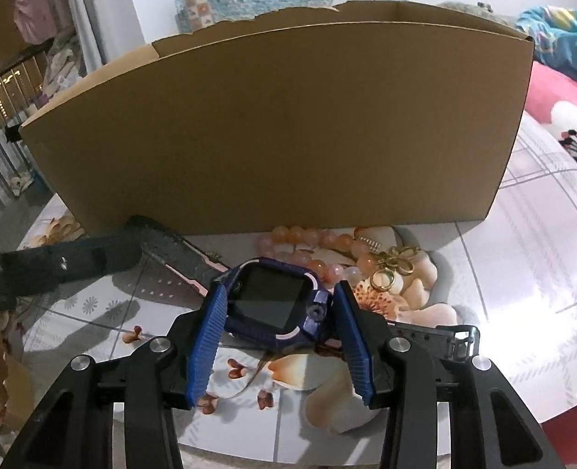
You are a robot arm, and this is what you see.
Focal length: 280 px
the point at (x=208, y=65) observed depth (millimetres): 91
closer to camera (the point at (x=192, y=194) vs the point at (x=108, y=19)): point at (x=192, y=194)
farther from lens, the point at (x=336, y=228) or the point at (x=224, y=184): point at (x=336, y=228)
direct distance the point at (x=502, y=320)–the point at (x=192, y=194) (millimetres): 180
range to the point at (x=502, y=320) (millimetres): 110
